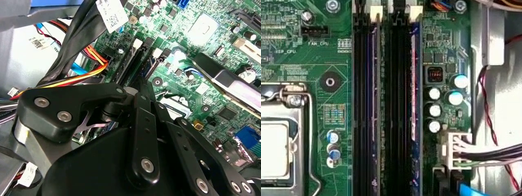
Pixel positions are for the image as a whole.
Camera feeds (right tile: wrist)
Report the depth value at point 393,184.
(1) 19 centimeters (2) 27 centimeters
(1)
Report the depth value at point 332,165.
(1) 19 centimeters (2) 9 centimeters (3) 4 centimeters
(1)
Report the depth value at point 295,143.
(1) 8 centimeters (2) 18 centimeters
(2)
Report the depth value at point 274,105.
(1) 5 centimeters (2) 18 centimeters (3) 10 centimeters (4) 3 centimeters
(2)
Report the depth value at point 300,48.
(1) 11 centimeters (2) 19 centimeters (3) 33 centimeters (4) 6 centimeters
(2)
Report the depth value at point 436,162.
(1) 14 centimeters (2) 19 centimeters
(2)
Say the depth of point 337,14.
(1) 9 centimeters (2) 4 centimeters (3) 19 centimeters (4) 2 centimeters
(3)
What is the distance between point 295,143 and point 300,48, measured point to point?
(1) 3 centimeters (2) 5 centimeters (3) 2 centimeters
(2)
